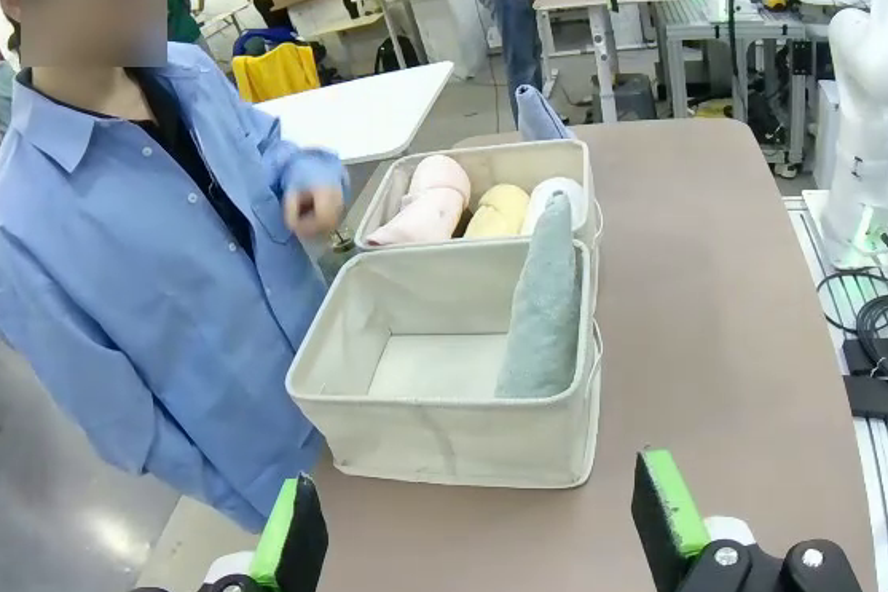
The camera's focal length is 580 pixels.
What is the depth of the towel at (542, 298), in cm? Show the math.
Real size ≈ 6.2 cm
Endpoints: (516, 293), (578, 305)
Size in the image = √((578 - 516)² + (305 - 293)²) = 63 px
Depth = focal length · real size / size in the image = 580 · 6.2 / 63 = 57.1 cm
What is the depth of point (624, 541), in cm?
47.7
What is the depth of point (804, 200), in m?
0.941
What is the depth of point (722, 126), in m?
0.943
